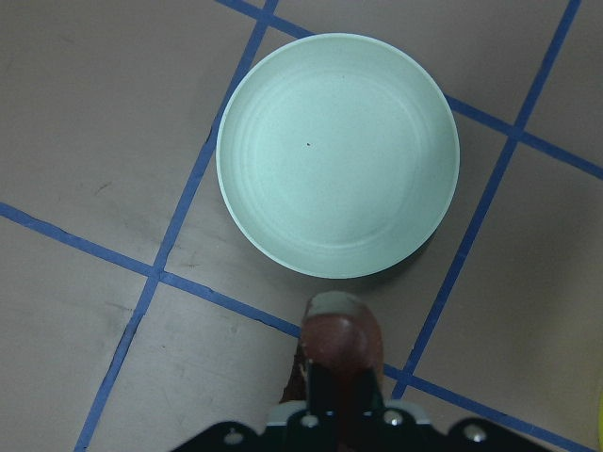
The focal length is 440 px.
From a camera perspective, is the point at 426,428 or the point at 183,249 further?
the point at 183,249

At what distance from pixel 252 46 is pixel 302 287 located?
213 mm

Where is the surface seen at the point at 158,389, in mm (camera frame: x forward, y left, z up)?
(385, 130, -145)

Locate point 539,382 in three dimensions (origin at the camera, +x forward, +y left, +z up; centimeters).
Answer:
(39.7, -21.3, -14.4)

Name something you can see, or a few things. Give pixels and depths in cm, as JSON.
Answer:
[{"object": "plate", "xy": [338, 155], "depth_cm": 37.6}, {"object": "bun", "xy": [341, 342], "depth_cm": 14.5}]

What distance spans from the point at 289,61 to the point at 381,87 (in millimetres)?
81

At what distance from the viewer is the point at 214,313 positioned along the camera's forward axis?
1.257 ft

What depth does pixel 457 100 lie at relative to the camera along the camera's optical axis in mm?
380

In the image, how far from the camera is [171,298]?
38.1 centimetres

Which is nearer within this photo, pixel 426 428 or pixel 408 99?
pixel 426 428

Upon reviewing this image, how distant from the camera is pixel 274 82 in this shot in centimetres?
36.4

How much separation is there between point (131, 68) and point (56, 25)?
2.81 inches

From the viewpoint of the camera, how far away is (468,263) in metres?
0.388

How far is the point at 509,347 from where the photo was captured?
394 millimetres

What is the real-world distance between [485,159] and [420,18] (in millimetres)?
135

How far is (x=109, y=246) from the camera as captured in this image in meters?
0.377

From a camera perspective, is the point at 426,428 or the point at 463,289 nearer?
the point at 426,428

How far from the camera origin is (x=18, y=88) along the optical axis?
0.367 m
